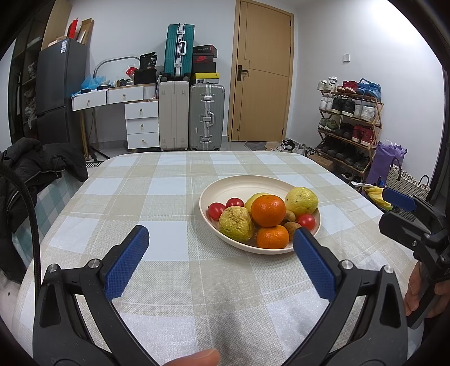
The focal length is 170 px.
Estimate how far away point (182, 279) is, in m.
0.157
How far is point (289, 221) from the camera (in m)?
0.219
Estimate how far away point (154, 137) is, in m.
1.965
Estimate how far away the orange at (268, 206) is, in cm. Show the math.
True size ≈ 3.6 cm
Edge pixels: (268, 194), (268, 227)
Size in the image = 227 − 194 = 33 px
Depth = focal length × true size / size in the image = 170 × 3.6 / 33 = 18.5 cm
